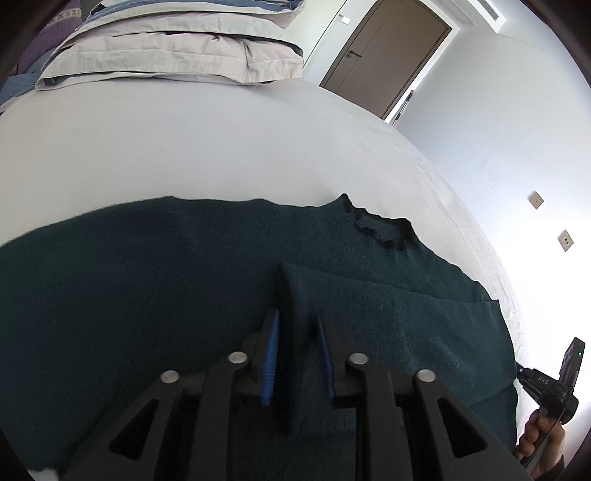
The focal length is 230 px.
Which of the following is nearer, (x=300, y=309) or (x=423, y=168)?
(x=300, y=309)

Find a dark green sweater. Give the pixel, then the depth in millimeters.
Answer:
(155, 281), 100 millimeters

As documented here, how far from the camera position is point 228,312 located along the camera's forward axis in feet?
0.361

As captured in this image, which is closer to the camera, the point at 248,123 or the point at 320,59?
the point at 248,123

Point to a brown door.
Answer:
(388, 59)

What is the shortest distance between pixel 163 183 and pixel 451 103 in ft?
8.211

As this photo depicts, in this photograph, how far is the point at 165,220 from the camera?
120 millimetres

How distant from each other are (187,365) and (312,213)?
5.80 inches

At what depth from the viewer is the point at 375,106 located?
219.0 centimetres

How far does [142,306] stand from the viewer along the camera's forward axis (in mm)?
90

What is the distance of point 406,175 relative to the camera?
487 mm

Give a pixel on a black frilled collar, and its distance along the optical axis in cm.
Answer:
(381,228), 22.7 cm

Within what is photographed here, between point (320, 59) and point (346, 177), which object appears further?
point (320, 59)

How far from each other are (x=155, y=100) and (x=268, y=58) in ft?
0.856

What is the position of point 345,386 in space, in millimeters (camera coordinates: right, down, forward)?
(17, 45, 66)

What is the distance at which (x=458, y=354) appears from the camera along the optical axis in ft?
0.543

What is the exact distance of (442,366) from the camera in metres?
0.146

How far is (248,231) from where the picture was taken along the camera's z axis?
14.7 centimetres

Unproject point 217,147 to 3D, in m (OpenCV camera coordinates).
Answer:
(-0.081, -0.110, 0.209)

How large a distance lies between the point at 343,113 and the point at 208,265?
750mm
